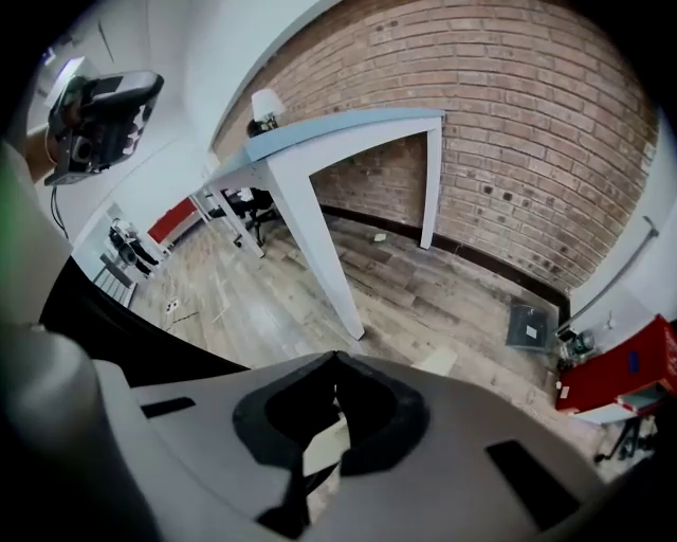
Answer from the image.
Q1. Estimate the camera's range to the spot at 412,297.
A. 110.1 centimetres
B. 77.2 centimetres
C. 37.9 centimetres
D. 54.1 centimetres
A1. B. 77.2 centimetres

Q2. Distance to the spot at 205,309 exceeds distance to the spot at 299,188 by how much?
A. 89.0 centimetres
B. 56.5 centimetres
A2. A. 89.0 centimetres

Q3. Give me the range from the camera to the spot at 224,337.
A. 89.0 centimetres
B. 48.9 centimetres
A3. A. 89.0 centimetres

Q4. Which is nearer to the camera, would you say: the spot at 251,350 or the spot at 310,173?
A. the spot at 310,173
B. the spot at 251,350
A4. A. the spot at 310,173

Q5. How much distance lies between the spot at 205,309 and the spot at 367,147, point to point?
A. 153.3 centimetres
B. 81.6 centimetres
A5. A. 153.3 centimetres

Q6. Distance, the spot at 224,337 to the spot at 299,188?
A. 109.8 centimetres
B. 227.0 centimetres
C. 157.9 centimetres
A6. A. 109.8 centimetres

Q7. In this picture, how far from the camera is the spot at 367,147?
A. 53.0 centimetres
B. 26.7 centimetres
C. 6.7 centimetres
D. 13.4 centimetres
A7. B. 26.7 centimetres

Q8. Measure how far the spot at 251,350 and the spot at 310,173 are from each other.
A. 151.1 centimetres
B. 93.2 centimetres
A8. B. 93.2 centimetres

